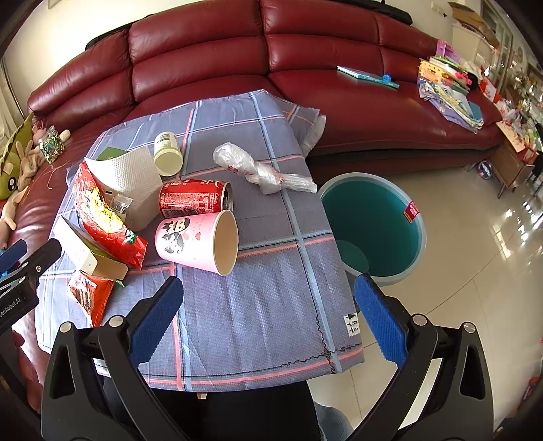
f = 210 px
[INFO] closer one (the point at 364,334, the point at 297,217): the point at 297,217
[INFO] the point at 294,181 or the point at 225,176 in front: the point at 294,181
[INFO] viewer distance to the point at 385,149: 686 millimetres
[INFO] the point at 276,277 or the point at 353,120 nearer camera: the point at 276,277
